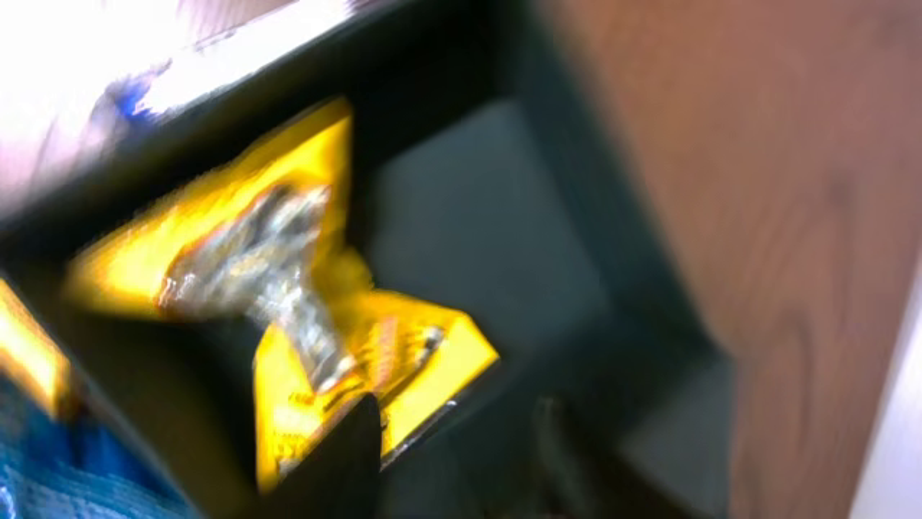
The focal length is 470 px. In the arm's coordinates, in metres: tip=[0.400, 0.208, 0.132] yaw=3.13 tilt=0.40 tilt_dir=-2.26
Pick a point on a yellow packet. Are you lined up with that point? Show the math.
Yellow packet: at (418, 345)
Where the gripper would land: (390, 307)
Error right in the picture ≈ 0.011 m
Error up in the picture ≈ -0.016 m
Picture right, in the arm's axes = (cos(yaw), sin(yaw)) = (cos(3.13), sin(3.13)) = (-1.000, 0.012)
Picture up, in the arm's axes = (-sin(yaw), cos(yaw)) = (-0.012, -1.000)
Move = error right × picture right + error up × picture up = 0.011 × (-1.000, 0.012) + (-0.016) × (-0.012, -1.000) = (-0.011, 0.016) m
Goal = tip + move = (0.400, 0.208) + (-0.011, 0.016) = (0.389, 0.224) m
Length of the move = √((-0.011)² + 0.016²) = 0.019 m
Lined up (within 0.02 m)? 0.019 < 0.02, so yes
